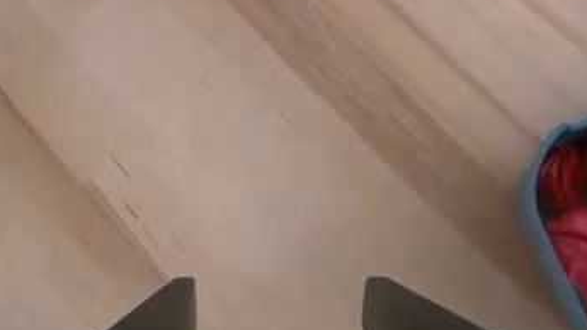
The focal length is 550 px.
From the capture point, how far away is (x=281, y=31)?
26.3 centimetres

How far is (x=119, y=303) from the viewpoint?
255mm

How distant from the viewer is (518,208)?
0.239 metres

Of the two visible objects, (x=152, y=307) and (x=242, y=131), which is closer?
(x=152, y=307)

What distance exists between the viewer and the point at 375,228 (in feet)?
0.806

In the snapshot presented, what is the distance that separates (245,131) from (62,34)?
4.36 inches

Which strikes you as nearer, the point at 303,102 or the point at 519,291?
the point at 519,291

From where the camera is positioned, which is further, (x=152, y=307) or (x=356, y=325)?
(x=356, y=325)

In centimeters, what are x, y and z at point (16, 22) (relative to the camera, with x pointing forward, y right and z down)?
(28.1, -14.6, -7.5)

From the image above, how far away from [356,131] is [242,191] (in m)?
0.058

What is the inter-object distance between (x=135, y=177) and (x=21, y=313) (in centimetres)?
9.1

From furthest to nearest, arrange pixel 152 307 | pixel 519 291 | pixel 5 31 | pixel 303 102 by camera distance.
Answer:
pixel 5 31, pixel 303 102, pixel 519 291, pixel 152 307

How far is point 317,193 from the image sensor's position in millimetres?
251

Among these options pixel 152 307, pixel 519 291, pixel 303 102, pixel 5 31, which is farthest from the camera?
pixel 5 31

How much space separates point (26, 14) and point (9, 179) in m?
0.087

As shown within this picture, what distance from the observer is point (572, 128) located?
19.6cm

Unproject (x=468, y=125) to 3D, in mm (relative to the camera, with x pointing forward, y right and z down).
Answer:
(247, 74, -17)

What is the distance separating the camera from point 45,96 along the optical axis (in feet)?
0.899

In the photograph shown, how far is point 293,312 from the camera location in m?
0.245

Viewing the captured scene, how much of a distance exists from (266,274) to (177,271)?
0.042 meters

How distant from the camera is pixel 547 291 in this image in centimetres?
23.4

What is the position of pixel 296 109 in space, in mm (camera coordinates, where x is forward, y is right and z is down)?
(257, 1, -25)

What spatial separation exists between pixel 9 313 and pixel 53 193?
0.215 ft
